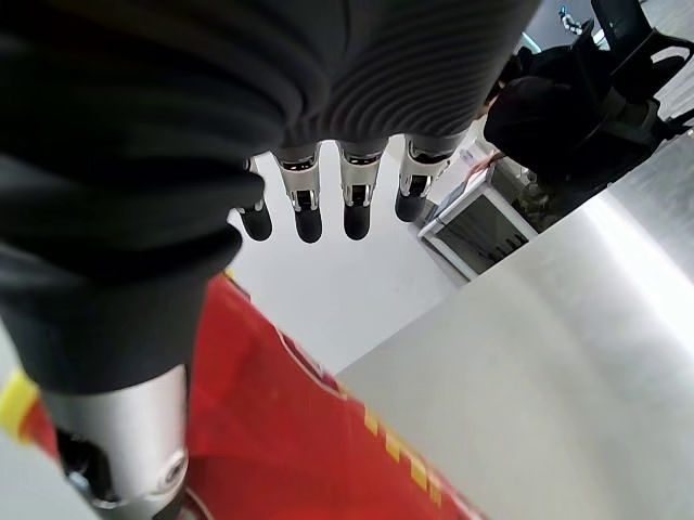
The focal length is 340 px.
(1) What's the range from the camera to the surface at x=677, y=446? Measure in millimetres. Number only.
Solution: 193
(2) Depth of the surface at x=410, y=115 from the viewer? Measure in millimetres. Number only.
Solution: 79
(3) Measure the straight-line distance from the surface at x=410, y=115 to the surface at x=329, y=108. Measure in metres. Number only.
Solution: 0.020
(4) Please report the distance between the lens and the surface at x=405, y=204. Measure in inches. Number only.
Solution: 6.8
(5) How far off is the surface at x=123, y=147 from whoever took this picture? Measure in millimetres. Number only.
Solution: 44
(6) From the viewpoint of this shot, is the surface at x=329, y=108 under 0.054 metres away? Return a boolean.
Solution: false
